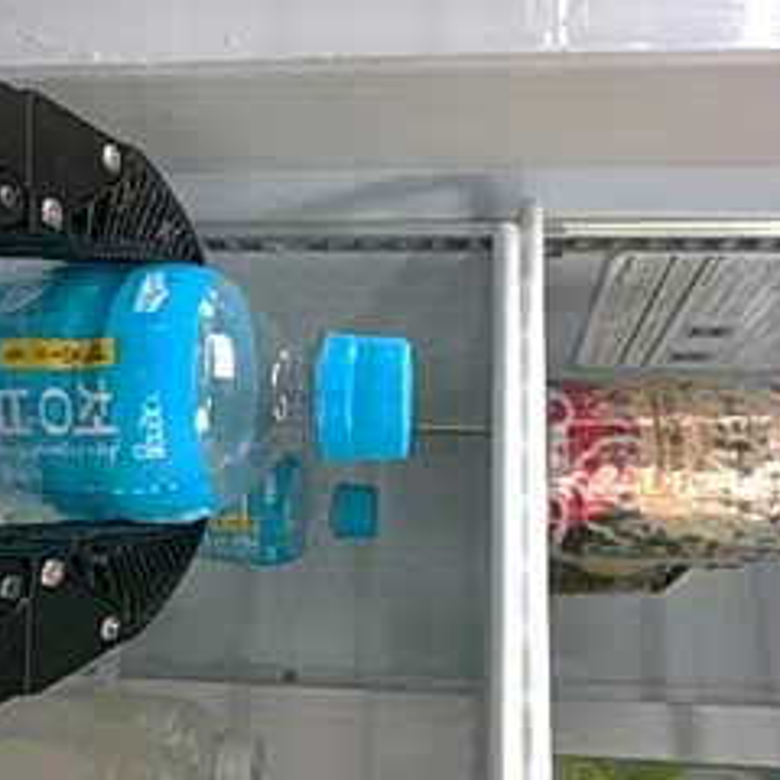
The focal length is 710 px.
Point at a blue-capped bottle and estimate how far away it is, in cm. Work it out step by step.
Location: (66, 391)
Endpoints: (126, 268), (126, 518)
Size in pixels = 518 − 268 = 250 px
True size ≈ 5.5 cm
Distance from the camera = focal length × true size ÷ size in pixels = 710 × 5.5 ÷ 250 = 15.6 cm
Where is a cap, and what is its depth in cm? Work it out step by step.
Location: (365, 375)
Endpoints: (364, 336), (364, 459)
Size in pixels = 459 − 336 = 123 px
True size ≈ 3.1 cm
Distance from the camera = focal length × true size ÷ size in pixels = 710 × 3.1 ÷ 123 = 17.9 cm
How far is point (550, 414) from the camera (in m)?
0.236
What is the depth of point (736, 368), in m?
0.399
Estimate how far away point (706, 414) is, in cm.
23.2
